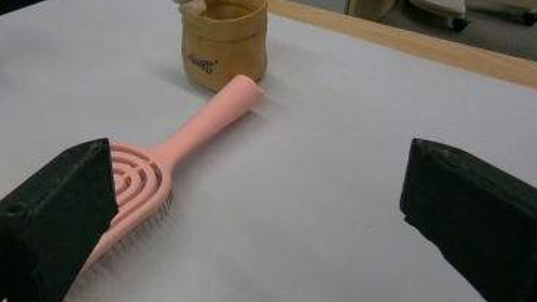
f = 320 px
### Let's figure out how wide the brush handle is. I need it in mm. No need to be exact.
20 mm

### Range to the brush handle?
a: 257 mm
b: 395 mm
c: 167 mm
a: 257 mm

